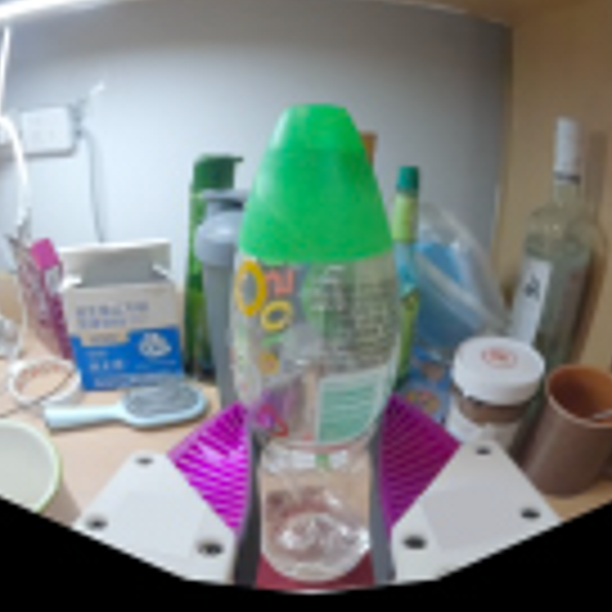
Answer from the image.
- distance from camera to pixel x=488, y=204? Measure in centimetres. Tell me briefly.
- The depth at pixel x=488, y=204 is 62.3 cm.
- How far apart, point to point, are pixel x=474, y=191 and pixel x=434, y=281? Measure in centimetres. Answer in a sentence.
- In the real scene, pixel x=474, y=191 and pixel x=434, y=281 are separated by 31.9 cm, point to point.
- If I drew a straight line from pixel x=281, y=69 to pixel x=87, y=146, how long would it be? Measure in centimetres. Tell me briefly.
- Going straight from pixel x=281, y=69 to pixel x=87, y=146 covers 33.1 cm.
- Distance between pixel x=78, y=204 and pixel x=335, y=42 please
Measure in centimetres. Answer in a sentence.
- Taking depth into account, pixel x=78, y=204 and pixel x=335, y=42 are 48.7 cm apart.
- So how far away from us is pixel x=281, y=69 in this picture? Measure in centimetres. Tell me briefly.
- Pixel x=281, y=69 lies at roughly 50.8 cm from the camera.
